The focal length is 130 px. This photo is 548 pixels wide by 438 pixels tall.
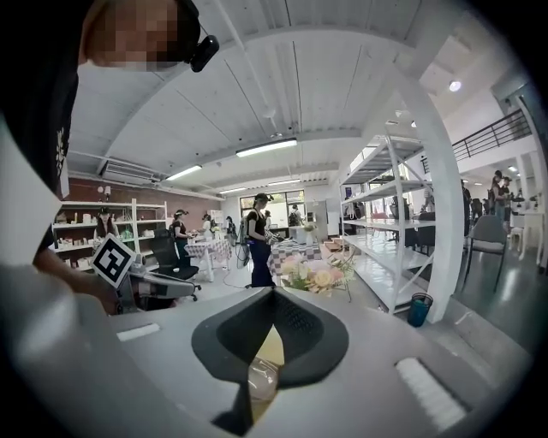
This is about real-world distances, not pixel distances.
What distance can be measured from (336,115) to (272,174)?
9.108ft

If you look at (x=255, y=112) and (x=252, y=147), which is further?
(x=252, y=147)

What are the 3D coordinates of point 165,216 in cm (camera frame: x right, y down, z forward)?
(-323.4, -19.9, 322.2)

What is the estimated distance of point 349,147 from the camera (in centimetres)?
268.9

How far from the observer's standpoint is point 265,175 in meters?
4.294

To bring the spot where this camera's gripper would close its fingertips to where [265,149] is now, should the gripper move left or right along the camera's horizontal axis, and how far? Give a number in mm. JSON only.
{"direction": "left", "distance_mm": 152}

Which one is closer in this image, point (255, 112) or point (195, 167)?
point (255, 112)

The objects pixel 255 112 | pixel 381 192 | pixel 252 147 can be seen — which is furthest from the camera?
pixel 252 147

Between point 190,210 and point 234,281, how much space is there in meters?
3.589

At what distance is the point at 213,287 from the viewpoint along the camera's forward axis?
218.2 cm

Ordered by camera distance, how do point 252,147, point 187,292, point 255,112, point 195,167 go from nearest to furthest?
point 187,292 → point 255,112 → point 252,147 → point 195,167

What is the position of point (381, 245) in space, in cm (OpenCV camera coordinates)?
(175.9, 38.1, 173.0)

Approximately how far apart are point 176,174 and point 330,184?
5049 millimetres

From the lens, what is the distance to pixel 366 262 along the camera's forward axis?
2.229m

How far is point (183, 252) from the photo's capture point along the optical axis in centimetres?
243.0

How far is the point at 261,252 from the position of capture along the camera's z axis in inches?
69.23

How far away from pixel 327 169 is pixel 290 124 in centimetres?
238.2

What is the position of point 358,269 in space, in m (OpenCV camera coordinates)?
(1.550, 0.850, 2.040)

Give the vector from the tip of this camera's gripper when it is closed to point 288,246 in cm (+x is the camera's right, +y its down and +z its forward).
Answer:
(22.9, 29.4, 171.2)

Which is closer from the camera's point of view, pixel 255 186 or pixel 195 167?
pixel 195 167

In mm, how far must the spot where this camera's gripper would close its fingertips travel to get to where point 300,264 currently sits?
207

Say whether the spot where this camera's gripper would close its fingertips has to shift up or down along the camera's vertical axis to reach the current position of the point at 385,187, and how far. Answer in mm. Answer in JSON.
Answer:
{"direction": "up", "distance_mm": 414}

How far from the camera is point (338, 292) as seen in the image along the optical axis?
65.42 inches

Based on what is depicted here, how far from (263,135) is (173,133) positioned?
1722mm

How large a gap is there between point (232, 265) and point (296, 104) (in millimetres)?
3798

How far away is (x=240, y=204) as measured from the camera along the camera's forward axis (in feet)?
14.786

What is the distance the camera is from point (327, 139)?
7.180 feet
